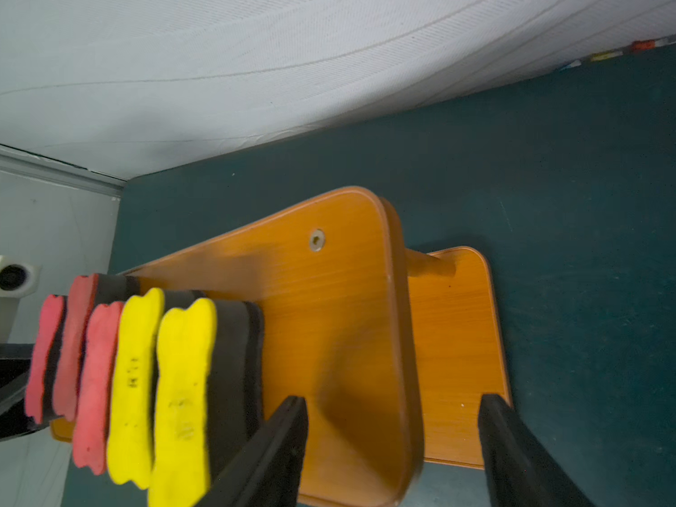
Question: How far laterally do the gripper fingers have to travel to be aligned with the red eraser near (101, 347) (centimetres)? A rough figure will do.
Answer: left 15 cm

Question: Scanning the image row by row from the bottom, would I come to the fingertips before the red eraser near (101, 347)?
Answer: yes

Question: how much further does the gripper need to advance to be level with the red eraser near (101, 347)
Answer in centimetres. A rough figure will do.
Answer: around 5 cm

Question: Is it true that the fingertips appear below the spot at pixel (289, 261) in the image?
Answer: yes

